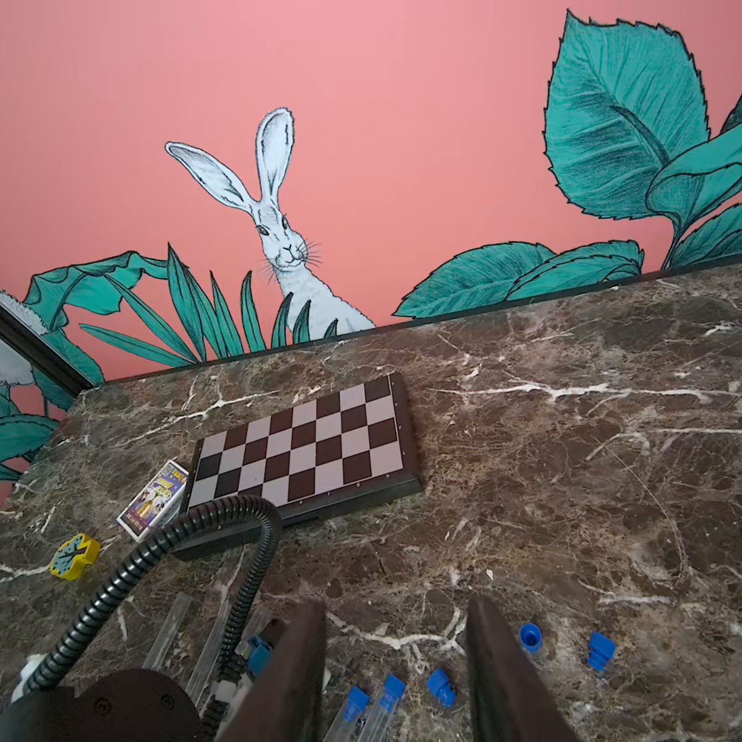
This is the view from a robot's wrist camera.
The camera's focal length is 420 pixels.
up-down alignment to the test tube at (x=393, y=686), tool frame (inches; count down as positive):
10
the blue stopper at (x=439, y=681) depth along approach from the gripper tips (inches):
5
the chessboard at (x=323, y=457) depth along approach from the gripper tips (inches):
12
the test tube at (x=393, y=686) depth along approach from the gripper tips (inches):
5
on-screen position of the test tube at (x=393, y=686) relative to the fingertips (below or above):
below
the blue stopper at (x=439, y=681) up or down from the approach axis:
down
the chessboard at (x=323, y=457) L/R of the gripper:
left
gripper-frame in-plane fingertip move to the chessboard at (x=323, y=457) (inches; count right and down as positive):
[-3, 7]
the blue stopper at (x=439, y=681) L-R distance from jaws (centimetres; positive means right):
4
